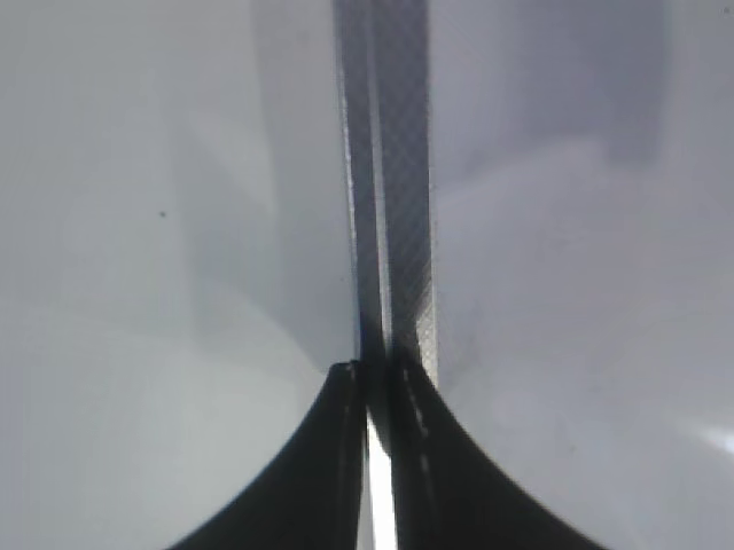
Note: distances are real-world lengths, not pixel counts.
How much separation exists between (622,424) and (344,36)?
0.107m

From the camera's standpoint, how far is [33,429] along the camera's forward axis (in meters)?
0.128

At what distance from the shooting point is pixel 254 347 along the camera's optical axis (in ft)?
0.408

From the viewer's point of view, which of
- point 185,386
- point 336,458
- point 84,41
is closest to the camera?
point 336,458

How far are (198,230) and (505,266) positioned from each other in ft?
0.213

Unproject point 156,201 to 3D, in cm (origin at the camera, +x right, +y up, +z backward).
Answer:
(-4.2, 1.1, -11.4)

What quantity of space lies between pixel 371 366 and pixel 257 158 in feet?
0.161

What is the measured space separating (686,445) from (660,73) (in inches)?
3.41

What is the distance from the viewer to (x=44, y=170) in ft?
0.367

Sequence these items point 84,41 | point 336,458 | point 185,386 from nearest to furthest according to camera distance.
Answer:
point 336,458, point 84,41, point 185,386

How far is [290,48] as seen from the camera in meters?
0.107

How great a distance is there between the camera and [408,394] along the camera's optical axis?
3.93 inches

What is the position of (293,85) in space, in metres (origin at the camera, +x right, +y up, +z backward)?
(-0.014, 0.033, -0.109)

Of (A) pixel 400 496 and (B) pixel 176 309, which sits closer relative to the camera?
(A) pixel 400 496

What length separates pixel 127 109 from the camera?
0.359 ft

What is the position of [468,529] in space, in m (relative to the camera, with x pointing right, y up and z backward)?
(0.011, -0.031, -0.064)

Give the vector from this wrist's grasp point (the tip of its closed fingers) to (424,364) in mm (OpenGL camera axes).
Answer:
(10, 12, -3)

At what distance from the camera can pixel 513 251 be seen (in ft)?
0.395

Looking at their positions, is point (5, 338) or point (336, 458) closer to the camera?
point (336, 458)

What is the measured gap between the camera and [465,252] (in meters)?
0.120

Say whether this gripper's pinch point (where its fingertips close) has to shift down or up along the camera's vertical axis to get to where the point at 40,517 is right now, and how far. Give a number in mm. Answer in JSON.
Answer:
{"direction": "down", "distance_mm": 26}

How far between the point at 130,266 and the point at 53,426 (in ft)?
0.141

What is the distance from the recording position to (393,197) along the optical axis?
112 mm

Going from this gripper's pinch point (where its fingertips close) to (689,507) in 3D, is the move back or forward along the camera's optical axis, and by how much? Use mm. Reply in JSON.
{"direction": "forward", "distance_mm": 21}

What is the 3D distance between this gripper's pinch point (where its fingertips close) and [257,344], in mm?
31

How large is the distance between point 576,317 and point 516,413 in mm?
26

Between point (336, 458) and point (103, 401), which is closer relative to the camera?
point (336, 458)
